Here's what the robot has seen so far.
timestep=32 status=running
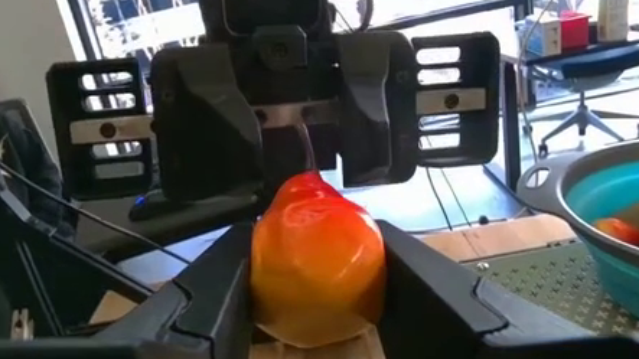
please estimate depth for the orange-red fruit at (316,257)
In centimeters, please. about 8.7 centimeters
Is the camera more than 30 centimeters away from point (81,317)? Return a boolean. true
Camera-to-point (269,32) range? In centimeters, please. about 19.3 centimeters
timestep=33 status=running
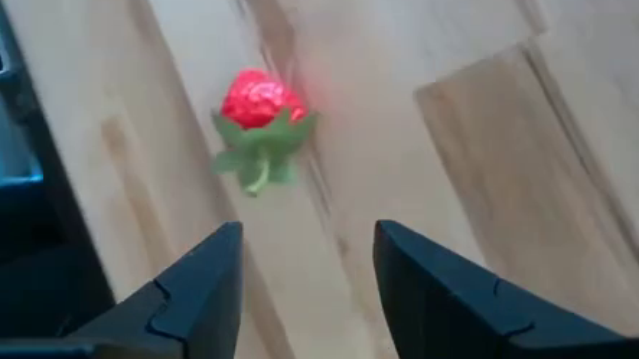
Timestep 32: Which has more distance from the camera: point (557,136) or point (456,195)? point (557,136)
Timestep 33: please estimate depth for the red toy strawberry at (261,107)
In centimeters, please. about 16.4 centimeters
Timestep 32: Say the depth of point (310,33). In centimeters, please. about 20.7 centimeters
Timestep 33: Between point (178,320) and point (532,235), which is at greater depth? point (532,235)
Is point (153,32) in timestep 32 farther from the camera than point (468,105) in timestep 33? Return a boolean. true
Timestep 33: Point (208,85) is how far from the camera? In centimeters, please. about 19.1 centimeters
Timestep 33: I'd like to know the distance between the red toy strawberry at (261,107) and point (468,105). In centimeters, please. about 6.8 centimeters
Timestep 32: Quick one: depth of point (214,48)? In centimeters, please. about 17.2 centimeters
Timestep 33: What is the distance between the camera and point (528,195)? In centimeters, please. about 15.1 centimeters
